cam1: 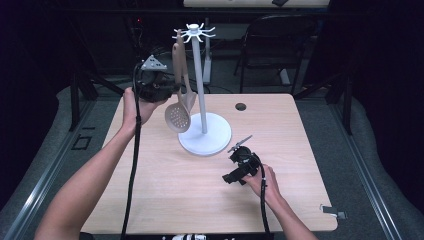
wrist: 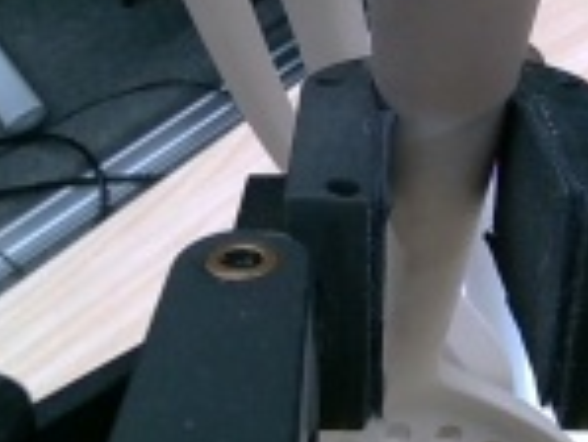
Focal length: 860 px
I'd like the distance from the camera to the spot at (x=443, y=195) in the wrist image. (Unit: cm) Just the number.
11.0

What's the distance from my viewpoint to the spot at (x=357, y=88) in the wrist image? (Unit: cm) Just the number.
10.2

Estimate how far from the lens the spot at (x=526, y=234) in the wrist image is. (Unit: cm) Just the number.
9.3

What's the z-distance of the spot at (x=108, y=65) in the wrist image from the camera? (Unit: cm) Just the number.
153.7

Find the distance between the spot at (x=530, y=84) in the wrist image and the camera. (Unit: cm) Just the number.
9.9

